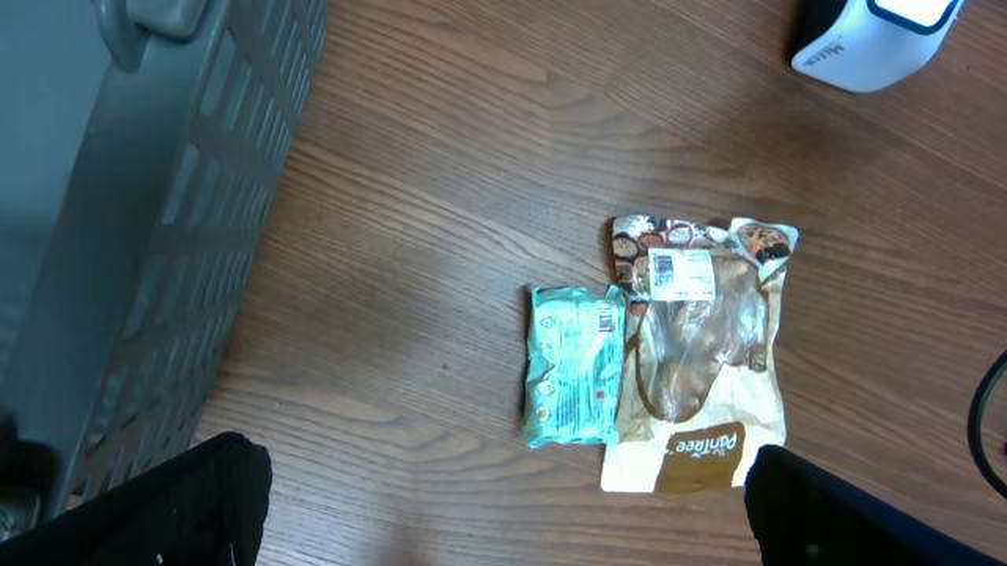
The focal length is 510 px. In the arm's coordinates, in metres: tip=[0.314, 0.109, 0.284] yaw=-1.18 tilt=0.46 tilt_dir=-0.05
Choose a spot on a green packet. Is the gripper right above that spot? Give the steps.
Green packet: pixel (578, 316)
Going straight down, the gripper lands at: (420, 313)
Offset right in the picture ≈ 0.114 m
Offset up in the picture ≈ -0.001 m
Picture right, in the arm's axes = (cos(yaw), sin(yaw)) = (cos(-1.18), sin(-1.18)) = (0.381, -0.925)
Picture up, in the arm's axes = (-sin(yaw), cos(yaw)) = (0.925, 0.381)
Move = offset right × picture right + offset up × picture up = 0.114 × (0.381, -0.925) + (-0.001) × (0.925, 0.381) = (0.043, -0.106) m
Target = tip + move = (0.314, 0.109) + (0.043, -0.106) = (0.357, 0.003) m
Distance to move = √(0.043² + (-0.106)²) = 0.114 m
Lined up (within 0.02 m)? 0.114 ≥ 0.02, so no
